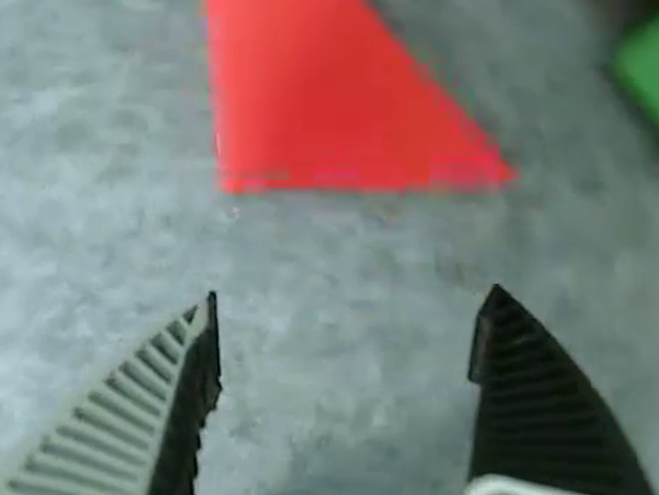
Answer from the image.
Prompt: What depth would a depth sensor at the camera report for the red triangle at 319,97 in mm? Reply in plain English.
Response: Approximately 149 millimeters.

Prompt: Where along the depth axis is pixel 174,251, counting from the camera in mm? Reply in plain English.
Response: The camera is 163 millimeters from pixel 174,251.

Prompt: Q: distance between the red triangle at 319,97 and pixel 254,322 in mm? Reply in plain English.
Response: Somewhere around 63 millimeters.

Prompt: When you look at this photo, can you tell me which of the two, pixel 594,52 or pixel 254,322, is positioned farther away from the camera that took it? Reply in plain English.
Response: Pixel 254,322 is the farther one.

